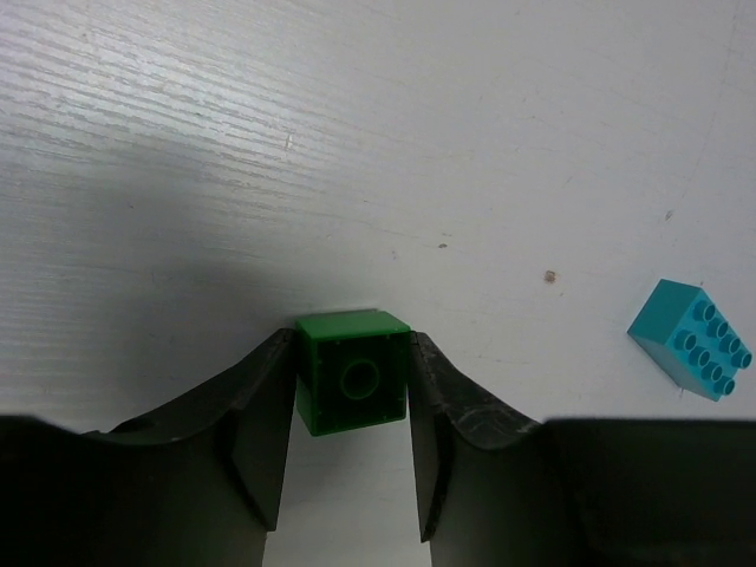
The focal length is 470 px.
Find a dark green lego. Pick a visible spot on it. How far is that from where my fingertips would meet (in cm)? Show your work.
Where the fingertips would meet: at (352, 340), depth ≈ 14.9 cm
Dark green lego: at (352, 353), depth ≈ 14.4 cm
Ahead = object depth - fingertip depth = 14.4 - 14.9 = -0.5 cm
Right of the fingertips ≈ 0.0 cm
Down from the fingertips ≈ 0.4 cm
Straight-line distance = sqrt(ahead^2 + right^2 + down^2) = sqrt((-0.5)^2 + 0.0^2 + 0.4^2) = 0.6 cm
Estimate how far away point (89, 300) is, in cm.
12.6
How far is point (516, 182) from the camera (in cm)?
17.4
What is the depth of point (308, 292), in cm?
15.1
